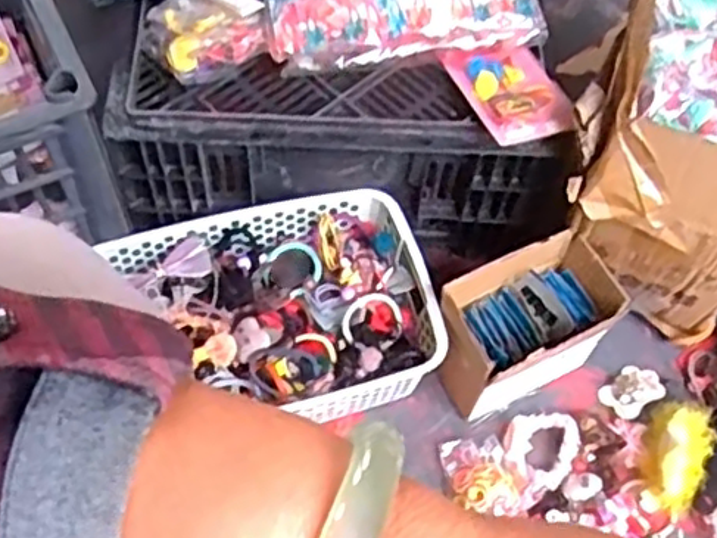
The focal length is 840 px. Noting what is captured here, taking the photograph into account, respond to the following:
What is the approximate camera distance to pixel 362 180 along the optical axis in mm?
782

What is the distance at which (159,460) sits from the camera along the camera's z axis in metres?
0.202

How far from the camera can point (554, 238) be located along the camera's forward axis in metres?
0.748

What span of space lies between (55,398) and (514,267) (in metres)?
0.586

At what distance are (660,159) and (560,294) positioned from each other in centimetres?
16.1

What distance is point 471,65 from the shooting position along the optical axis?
743 mm

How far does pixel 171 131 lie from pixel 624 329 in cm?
47.8

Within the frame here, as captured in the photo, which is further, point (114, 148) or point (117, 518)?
point (114, 148)

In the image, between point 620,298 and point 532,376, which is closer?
point 620,298

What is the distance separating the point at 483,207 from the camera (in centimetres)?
80.2

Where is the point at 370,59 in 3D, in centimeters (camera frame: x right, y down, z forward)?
(1.0, -17.8, 72.4)

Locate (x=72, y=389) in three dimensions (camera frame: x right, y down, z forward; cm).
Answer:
(-7.0, 3.0, 20.6)

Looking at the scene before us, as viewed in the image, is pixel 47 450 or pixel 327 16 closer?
pixel 47 450

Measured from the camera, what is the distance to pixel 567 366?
2.648 feet

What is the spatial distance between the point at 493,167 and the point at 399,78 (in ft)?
0.371

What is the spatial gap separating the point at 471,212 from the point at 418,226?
0.062m

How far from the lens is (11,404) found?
0.205m

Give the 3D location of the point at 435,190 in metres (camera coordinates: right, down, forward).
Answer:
(0.073, -0.074, 0.809)

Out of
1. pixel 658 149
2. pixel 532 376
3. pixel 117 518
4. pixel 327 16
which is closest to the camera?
pixel 117 518

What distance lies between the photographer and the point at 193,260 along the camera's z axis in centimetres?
76.8

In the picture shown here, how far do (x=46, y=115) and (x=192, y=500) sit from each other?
0.475 metres

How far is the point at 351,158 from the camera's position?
29.68 inches

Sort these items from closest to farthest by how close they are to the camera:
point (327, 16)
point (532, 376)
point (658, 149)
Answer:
point (658, 149) < point (327, 16) < point (532, 376)
